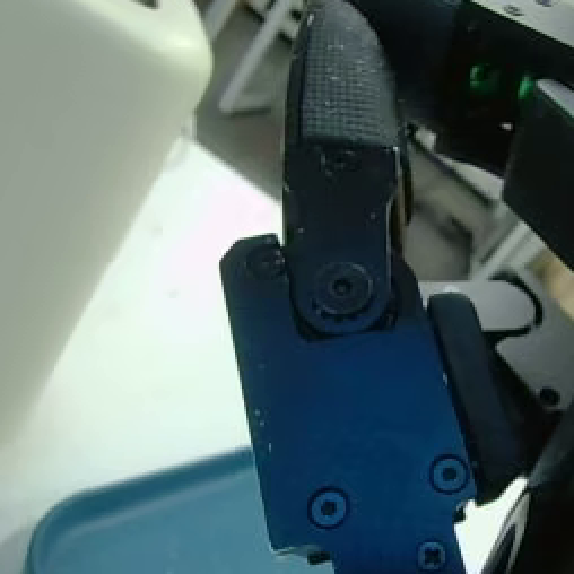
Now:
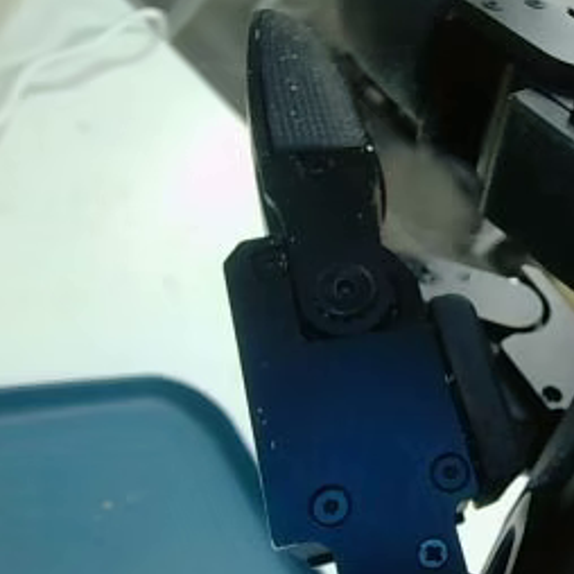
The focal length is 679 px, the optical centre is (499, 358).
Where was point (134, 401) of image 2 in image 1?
hidden
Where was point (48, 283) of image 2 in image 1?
[171, 372]
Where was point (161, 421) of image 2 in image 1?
hidden
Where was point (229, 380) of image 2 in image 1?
hidden
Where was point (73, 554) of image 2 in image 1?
out of view
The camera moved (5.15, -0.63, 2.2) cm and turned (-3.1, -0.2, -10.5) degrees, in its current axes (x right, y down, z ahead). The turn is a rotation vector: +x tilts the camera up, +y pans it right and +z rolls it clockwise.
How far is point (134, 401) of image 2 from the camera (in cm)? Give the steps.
Match in image 1: hidden, so can't triangulate
Estimated depth: about 30.8 cm
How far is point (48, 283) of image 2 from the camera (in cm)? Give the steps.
Match in image 1: (171, 372)
Lens distortion: small
Corrected for the turn = (171, 372) rotated by (3.1, 0.2, 10.5) degrees = (179, 276)
Parallax in x = 179 - 48 = 131 px
Pixels from centre = 179 - 499 = -320 px
Depth = (focal length * move right - pixels from centre * move ahead) / parallax = (679 * 5.15 - (-320) * 2.2) / 131 = (3496.85 - (-704)) / 131 = 4200.85 / 131 = 32.1 cm
